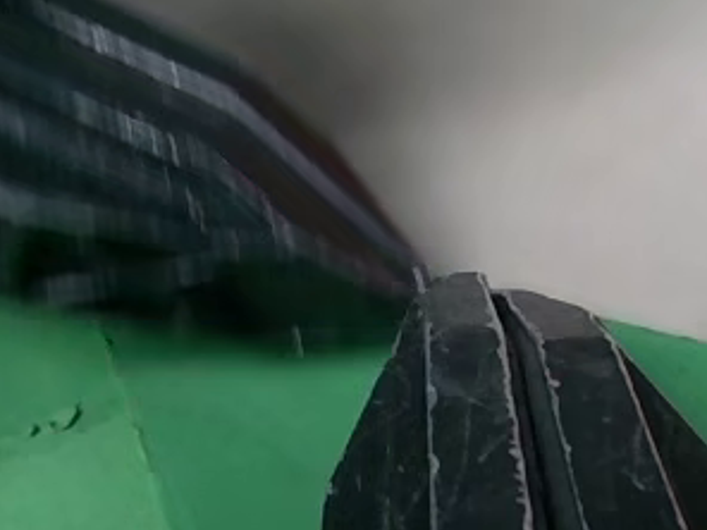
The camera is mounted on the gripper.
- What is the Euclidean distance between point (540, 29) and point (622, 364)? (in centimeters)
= 7.1
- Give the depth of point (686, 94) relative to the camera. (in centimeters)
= 12.3
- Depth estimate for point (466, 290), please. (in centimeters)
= 8.7
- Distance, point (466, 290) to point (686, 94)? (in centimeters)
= 5.6
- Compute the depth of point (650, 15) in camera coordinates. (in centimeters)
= 13.2
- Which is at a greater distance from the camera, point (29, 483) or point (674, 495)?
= point (29, 483)
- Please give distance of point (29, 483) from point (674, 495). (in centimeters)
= 6.8
